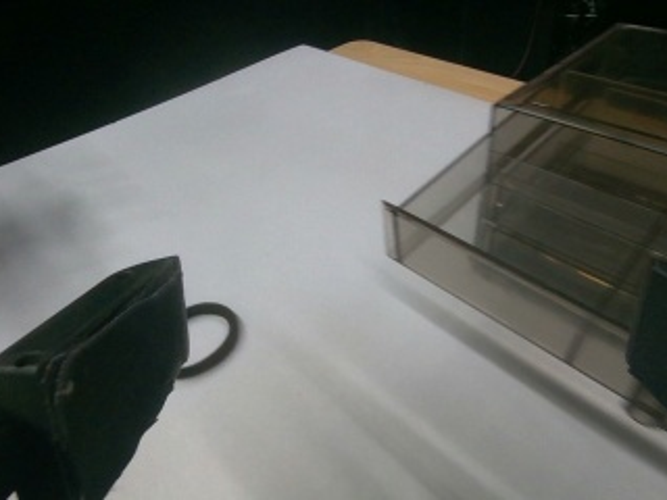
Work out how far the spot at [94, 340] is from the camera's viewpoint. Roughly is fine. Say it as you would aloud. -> sixty-three millimetres
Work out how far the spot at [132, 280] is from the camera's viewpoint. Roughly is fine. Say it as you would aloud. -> seventy-eight millimetres
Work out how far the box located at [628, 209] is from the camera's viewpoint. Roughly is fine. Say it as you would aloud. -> one hundred seventy-six millimetres
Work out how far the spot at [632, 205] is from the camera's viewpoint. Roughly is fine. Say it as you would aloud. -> one hundred seventy-three millimetres
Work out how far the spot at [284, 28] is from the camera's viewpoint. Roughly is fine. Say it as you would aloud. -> seven hundred sixty-six millimetres
